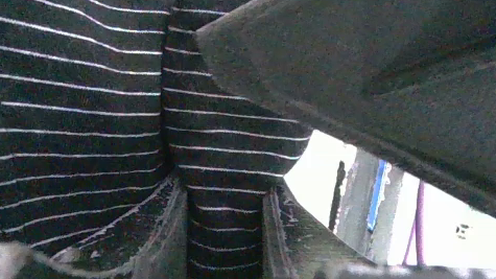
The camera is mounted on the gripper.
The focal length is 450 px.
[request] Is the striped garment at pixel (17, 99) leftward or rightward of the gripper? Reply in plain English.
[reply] Left, judging by the image.
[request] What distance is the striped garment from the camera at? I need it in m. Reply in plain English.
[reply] Its depth is about 0.088 meters.
